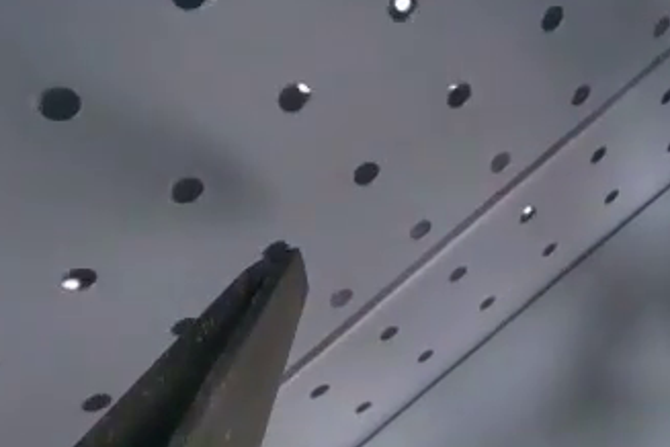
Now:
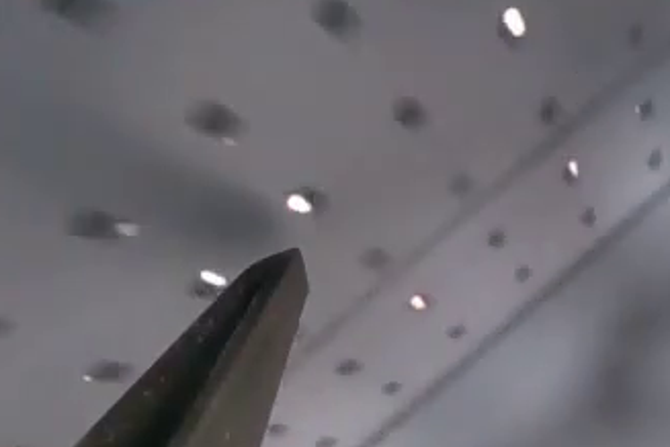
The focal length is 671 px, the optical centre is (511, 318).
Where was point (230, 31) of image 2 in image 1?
[307, 17]
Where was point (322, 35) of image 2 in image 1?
[385, 21]
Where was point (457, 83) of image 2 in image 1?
[500, 67]
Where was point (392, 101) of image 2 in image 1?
[445, 85]
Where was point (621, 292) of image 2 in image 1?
[641, 270]
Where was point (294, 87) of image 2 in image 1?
[357, 68]
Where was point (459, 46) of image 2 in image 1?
[504, 33]
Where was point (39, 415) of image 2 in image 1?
[114, 371]
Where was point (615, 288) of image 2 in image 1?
[635, 266]
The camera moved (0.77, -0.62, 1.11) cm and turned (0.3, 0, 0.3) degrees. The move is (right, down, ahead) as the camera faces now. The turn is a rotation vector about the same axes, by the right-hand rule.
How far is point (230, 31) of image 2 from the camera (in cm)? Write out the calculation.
In image 1: (307, 17)
Lens distortion: small
Without the rotation = (307, 17) rotated by (-0.3, 0, -0.3) degrees = (306, 22)
Shift in x = 306 - 230 = 76 px
Pixels from centre = 306 - 511 = -205 px
Depth = (focal length * move right - pixels from centre * move ahead) / shift = (671 * 0.77 - (-205) * 1.11) / 76 = (516.67 - (-227.55)) / 76 = 744.22 / 76 = 9.8 cm
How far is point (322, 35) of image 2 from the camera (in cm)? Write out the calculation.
In image 1: (385, 21)
Lens distortion: small
Without the rotation = (385, 21) rotated by (-0.3, 0, -0.3) degrees = (384, 26)
Shift in x = 384 - 322 = 62 px
Pixels from centre = 384 - 511 = -127 px
Depth = (focal length * move right - pixels from centre * move ahead) / shift = (671 * 0.77 - (-127) * 1.11) / 62 = (516.67 - (-140.97)) / 62 = 657.64 / 62 = 10.6 cm
